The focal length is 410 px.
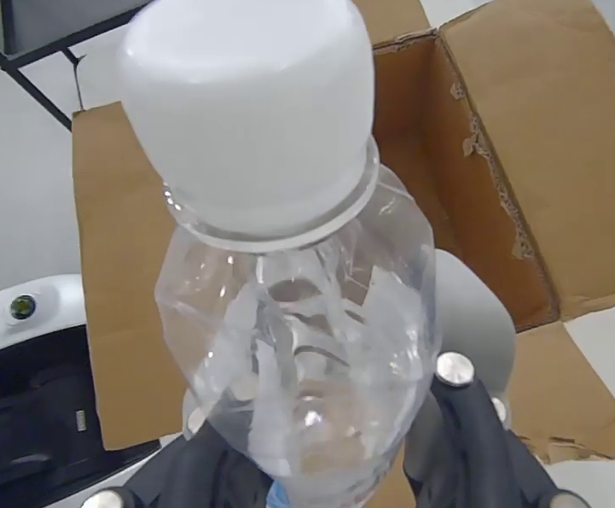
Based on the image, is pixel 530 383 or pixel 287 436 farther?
pixel 530 383

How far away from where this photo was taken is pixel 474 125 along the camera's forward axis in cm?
34.7

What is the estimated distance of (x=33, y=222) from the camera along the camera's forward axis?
1.344m

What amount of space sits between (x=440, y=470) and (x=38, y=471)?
93.6 cm

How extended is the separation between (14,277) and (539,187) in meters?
1.447

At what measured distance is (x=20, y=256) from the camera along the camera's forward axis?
1.306 m

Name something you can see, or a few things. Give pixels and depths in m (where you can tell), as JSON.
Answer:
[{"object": "box", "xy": [571, 145], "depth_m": 0.297}, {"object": "bottle", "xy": [297, 358], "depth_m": 0.076}, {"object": "white cap", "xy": [248, 104]}]

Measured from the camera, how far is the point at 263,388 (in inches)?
3.01

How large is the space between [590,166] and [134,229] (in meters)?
0.365

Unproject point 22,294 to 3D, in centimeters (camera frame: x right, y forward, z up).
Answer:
(-54.6, 82.2, -8.3)

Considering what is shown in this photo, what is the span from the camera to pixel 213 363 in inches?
3.11

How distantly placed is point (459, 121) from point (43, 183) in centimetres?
143.0

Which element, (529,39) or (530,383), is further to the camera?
(529,39)

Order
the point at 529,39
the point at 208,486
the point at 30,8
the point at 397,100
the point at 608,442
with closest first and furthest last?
the point at 208,486, the point at 608,442, the point at 529,39, the point at 397,100, the point at 30,8

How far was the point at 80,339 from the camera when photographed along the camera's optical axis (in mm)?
852

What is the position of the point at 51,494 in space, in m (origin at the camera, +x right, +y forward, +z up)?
(-0.450, 0.736, -0.425)

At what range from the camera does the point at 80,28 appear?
40.12 inches

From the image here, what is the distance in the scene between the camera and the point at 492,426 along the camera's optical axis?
70mm
